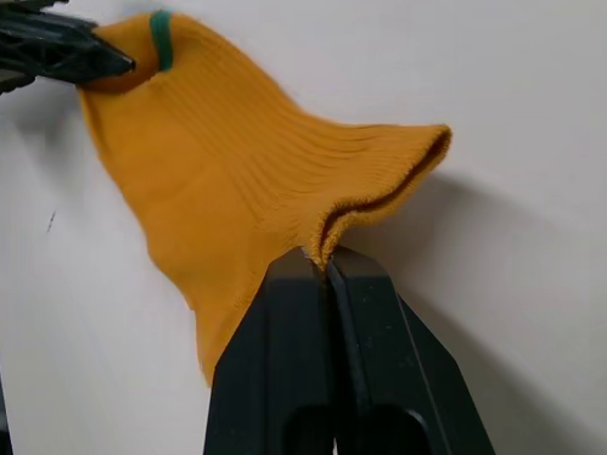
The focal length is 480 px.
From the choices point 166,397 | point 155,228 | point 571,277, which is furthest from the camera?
point 155,228

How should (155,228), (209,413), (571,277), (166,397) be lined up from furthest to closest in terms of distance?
(155,228) > (166,397) > (571,277) > (209,413)

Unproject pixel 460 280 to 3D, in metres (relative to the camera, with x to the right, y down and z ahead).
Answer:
(0.040, 0.014, 0.126)

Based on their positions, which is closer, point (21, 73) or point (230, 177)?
point (230, 177)

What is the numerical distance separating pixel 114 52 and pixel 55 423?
6.20 inches

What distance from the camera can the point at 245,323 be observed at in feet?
0.229

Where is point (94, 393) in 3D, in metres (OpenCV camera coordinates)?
(-0.071, 0.056, 0.158)

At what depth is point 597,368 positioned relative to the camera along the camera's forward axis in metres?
0.108

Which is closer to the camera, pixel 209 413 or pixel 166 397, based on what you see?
pixel 209 413

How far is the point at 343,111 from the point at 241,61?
2.28 inches

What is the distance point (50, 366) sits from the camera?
173mm

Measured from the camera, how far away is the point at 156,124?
209 mm

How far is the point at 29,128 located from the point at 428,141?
244mm

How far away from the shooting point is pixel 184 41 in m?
0.212

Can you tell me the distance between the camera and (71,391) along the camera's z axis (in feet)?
0.535

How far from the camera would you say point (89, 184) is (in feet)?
0.710

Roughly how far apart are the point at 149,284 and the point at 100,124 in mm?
94

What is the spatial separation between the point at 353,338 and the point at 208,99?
0.160 m

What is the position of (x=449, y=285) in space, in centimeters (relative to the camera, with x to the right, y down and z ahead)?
(3.8, 1.5, 12.6)

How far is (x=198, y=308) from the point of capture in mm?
151

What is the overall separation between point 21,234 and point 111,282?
76 millimetres

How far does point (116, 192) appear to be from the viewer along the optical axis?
206 millimetres

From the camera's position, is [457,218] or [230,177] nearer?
[457,218]
